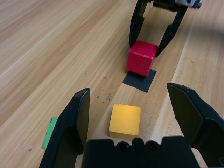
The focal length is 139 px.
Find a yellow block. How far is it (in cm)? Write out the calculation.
Position in the image: (124, 120)
Opposite edges: (110, 119), (139, 123)
Size in pixels = √((139 - 110)² + (123 - 119)²) = 29 px
Physical size ≈ 3.8 cm
Depth = focal length × physical size / size in pixels = 139 × 3.8 / 29 = 18.2 cm
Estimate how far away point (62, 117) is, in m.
0.085
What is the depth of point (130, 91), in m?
0.247
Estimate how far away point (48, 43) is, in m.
0.322
